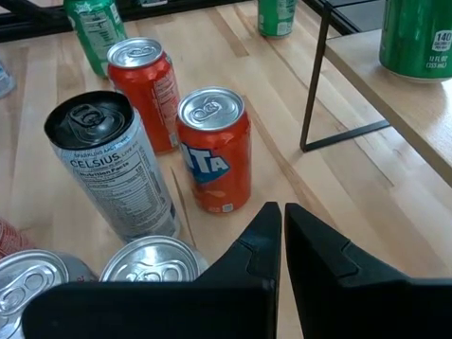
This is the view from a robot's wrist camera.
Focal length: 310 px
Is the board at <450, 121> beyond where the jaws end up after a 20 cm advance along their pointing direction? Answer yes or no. no
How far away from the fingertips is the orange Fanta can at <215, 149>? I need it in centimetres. 14.9 cm
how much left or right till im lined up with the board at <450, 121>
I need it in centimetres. 12.2 cm to the right
